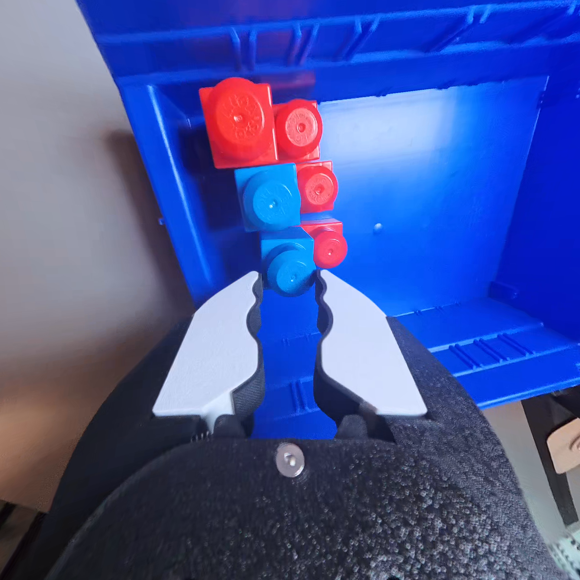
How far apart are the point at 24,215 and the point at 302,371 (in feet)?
0.732

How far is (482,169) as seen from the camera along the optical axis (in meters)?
0.199

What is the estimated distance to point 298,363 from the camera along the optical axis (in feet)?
0.687

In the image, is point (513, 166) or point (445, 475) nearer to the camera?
point (445, 475)

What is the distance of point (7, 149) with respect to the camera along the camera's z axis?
0.146m

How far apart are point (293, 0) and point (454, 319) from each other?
9.93 inches

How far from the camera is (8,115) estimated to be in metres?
0.140

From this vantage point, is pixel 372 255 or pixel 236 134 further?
pixel 372 255

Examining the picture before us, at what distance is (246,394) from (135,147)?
173 millimetres

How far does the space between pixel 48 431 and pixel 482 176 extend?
0.458m

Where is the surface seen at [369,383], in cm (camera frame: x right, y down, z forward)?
(2.3, 2.7, 6.9)

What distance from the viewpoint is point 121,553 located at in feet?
0.127

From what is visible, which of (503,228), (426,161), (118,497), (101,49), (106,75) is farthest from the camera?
(503,228)

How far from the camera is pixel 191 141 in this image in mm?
155

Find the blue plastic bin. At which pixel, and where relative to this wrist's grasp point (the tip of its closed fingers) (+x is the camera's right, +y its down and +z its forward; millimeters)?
[439, 194], offset (124, -71, 57)

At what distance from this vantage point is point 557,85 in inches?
6.87

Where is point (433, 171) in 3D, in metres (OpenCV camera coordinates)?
(0.114, -0.094, 0.193)

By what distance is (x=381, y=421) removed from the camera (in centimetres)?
6.2
